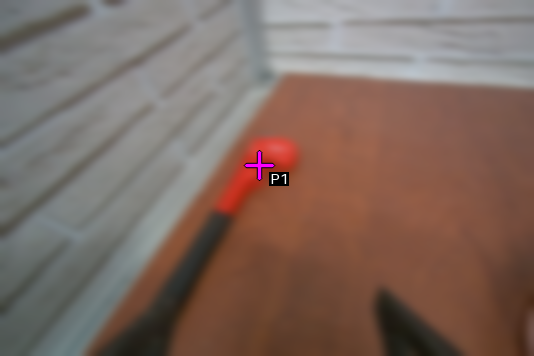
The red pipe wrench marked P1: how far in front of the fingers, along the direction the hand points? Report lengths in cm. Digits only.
16

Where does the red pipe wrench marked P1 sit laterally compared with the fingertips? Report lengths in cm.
left: 2

